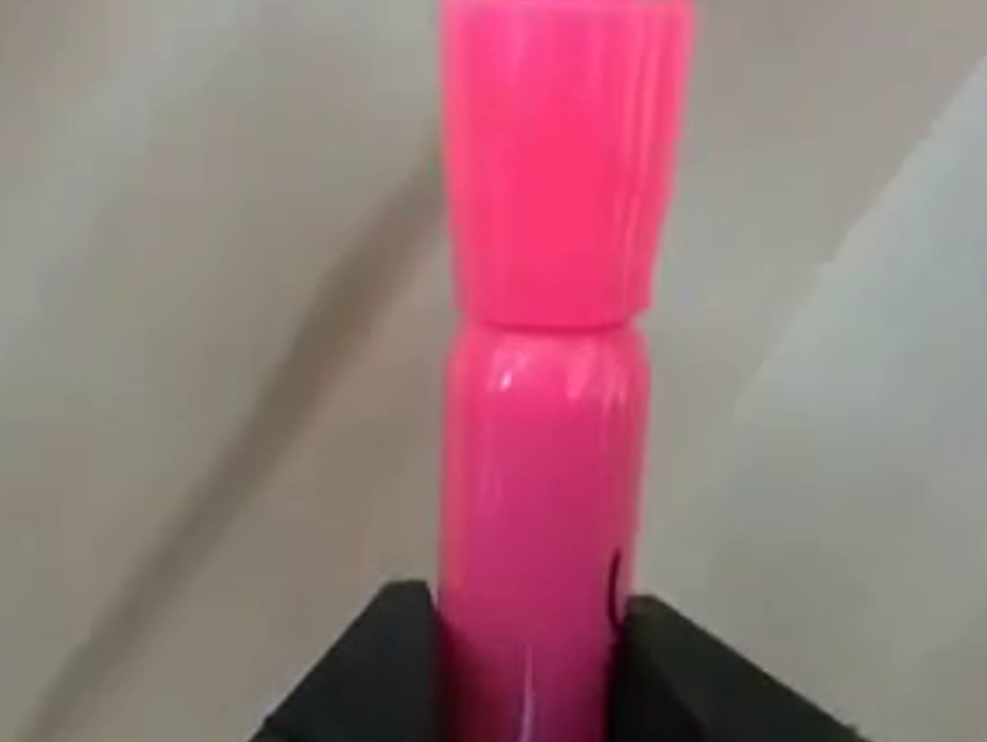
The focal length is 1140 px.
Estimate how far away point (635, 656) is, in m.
0.092
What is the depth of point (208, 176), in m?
0.134
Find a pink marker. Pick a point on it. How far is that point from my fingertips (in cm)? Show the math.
Where the fingertips would meet: pixel (541, 647), depth: about 11.0 cm
Pink marker: pixel (561, 54), depth: about 8.3 cm
Forward = object depth - fingertip depth = 8.3 - 11.0 = -2.7 cm
Right of the fingertips: about -0.1 cm
Down from the fingertips: about -4.8 cm
Distance = sqrt(forward^2 + right^2 + down^2) = sqrt((-2.7)^2 + (-0.1)^2 + (-4.8)^2) = 5.5 cm
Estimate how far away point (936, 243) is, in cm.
14.7
